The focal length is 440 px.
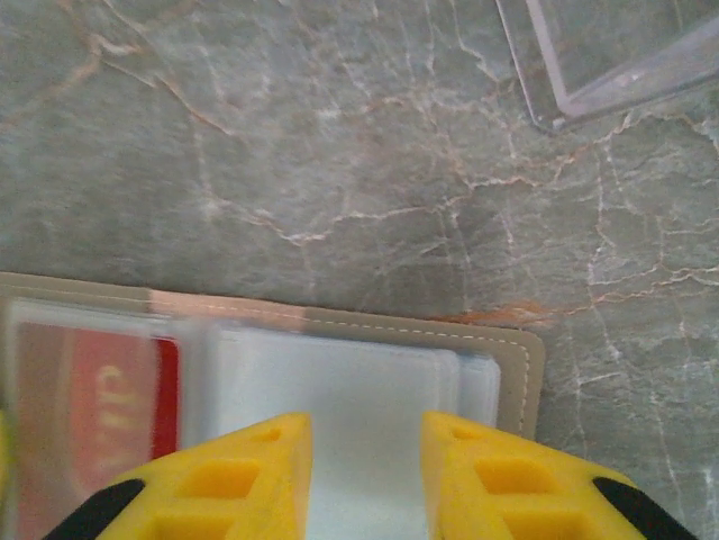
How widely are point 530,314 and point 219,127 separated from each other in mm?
92

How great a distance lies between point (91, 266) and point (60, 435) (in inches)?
2.03

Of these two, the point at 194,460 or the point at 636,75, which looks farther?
the point at 636,75

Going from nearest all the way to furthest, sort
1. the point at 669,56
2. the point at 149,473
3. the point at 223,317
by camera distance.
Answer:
the point at 149,473
the point at 669,56
the point at 223,317

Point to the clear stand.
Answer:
(608,56)

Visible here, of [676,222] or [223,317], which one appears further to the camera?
[223,317]

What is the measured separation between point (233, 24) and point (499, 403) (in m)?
0.12

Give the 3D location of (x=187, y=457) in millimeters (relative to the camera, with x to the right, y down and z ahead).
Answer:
(-29, 31, 71)

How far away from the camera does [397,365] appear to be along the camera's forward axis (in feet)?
0.37

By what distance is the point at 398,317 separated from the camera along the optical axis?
0.365 feet

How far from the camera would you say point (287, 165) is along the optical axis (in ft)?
0.37

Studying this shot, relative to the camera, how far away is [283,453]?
72 mm

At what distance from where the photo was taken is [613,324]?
0.338 feet

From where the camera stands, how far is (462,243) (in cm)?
10.7

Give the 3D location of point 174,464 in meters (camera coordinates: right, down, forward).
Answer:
(-0.030, 0.031, 0.069)

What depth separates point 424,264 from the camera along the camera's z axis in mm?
109

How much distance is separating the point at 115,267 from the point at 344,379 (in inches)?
2.84

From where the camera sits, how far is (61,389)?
127mm
